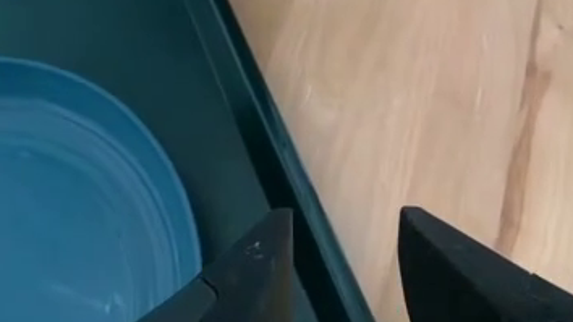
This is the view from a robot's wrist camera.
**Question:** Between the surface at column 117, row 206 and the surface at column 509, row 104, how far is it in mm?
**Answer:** 219 millimeters

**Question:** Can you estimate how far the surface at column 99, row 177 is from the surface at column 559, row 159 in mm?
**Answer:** 244 millimeters

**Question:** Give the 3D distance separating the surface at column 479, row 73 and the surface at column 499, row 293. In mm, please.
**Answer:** 259 millimeters

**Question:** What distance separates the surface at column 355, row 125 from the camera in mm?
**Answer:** 293 millimeters

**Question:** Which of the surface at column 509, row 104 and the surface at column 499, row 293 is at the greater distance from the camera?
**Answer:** The surface at column 509, row 104

